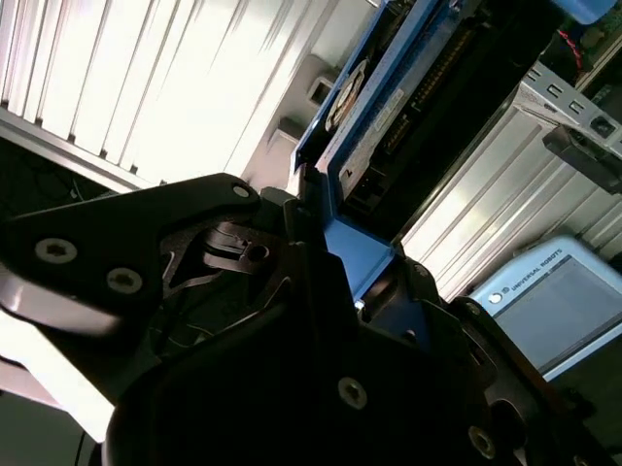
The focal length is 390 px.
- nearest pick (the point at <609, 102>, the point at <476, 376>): point at <476, 376>
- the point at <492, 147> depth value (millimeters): 466
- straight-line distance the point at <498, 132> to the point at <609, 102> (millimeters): 110
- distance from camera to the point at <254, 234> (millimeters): 108
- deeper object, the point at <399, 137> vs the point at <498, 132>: point at <498, 132>
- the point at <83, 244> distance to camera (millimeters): 71
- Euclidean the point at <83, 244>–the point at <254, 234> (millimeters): 46
